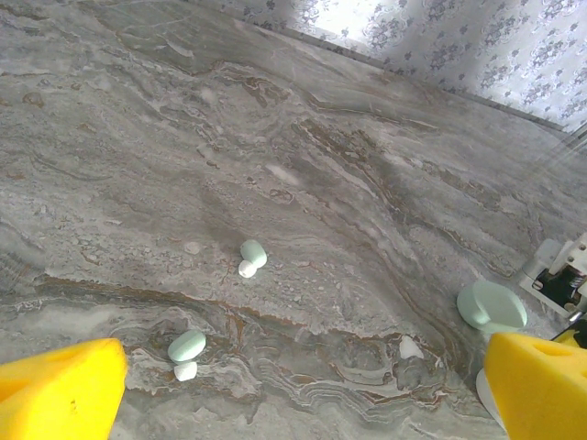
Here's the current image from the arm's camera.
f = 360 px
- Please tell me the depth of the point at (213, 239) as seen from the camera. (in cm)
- 26.2 cm.
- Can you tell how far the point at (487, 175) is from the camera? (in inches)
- 19.0 in or so.
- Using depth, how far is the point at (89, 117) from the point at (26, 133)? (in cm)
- They're about 4.5 cm apart.
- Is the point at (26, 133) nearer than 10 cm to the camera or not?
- no
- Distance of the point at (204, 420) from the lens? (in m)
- It's about 0.196 m away.
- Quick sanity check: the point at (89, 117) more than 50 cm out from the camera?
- no
